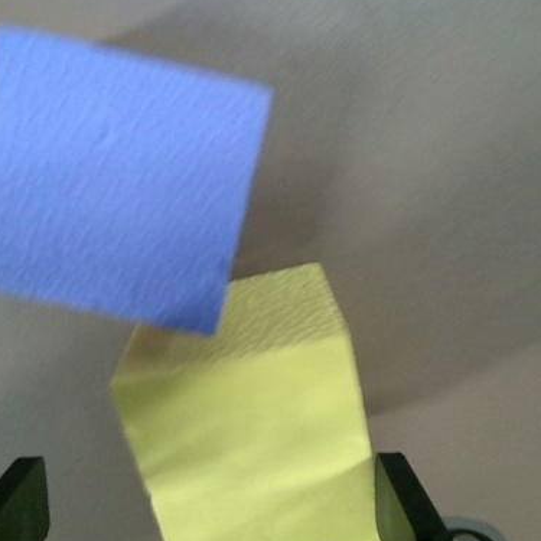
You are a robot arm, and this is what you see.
Operator: Move the jaws to point at the yellow foam cube located at (245, 416): how far each way in inches?
Robot: 0.4 right, 1.0 up
